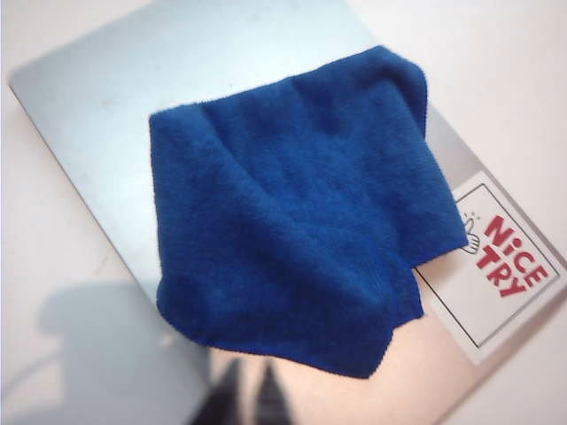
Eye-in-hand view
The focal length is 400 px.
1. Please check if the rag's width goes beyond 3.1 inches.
yep
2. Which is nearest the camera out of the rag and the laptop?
the rag
